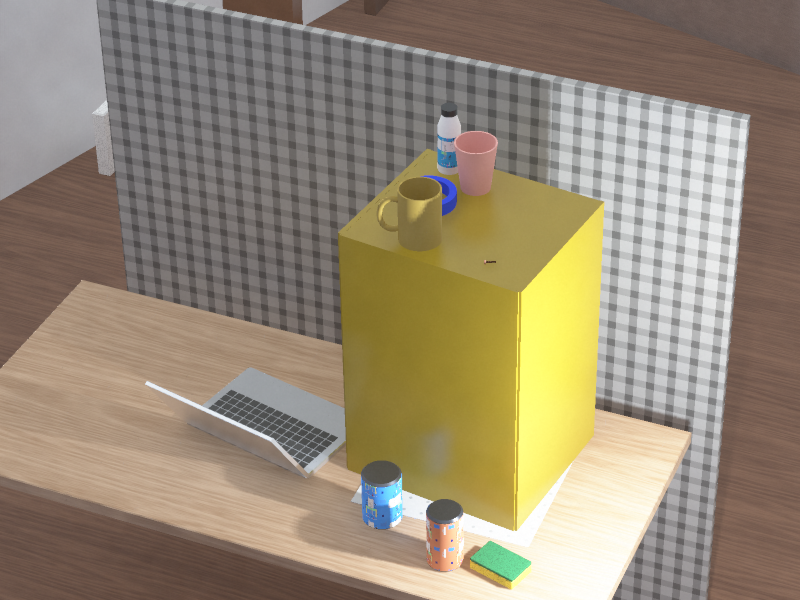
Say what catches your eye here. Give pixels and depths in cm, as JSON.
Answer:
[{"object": "mug", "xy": [416, 213], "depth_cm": 386.9}, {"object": "can", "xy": [381, 494], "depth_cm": 408.5}]

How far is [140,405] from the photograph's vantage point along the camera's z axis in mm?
4447

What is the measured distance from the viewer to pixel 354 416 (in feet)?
13.744

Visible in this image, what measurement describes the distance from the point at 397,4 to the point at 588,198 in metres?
3.287

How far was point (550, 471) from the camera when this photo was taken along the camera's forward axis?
13.762 ft

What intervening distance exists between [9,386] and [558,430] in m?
1.124

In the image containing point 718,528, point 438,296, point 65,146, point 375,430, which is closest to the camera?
point 438,296

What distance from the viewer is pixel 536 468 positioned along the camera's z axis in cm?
412.4

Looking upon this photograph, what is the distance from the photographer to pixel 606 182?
4342mm

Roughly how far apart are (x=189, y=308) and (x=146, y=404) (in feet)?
1.061

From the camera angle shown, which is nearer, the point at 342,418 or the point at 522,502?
the point at 522,502

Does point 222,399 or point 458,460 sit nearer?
point 458,460

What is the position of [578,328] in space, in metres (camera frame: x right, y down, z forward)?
(0.324, 0.052, 4.103)

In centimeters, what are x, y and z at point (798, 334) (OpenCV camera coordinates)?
(101.9, 8.8, 577.8)

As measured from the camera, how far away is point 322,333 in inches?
191.51

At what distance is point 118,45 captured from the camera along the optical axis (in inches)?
182.84

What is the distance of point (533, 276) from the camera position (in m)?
3.849

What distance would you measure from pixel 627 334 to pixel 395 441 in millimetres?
619
